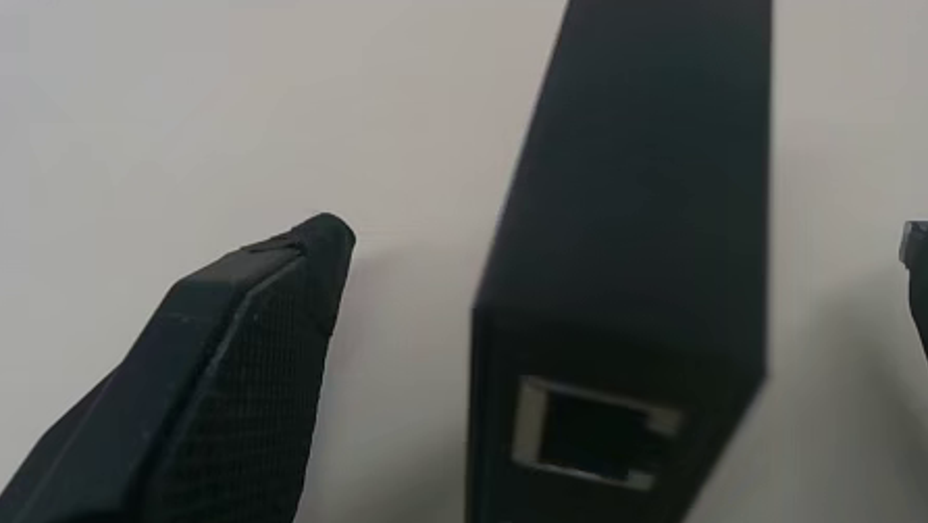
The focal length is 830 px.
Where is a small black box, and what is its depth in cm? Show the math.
Pixel: (631, 282)
Endpoints: (491, 250), (766, 311)
Size in the image = sqrt((766 - 491)^2 + (311 - 250)^2) = 282 px
Actual size: about 2.1 cm
Depth = focal length * actual size / size in the image = 830 * 2.1 / 282 = 6.2 cm
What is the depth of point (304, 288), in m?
0.084
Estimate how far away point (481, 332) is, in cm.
6.0
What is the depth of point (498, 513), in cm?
7.6
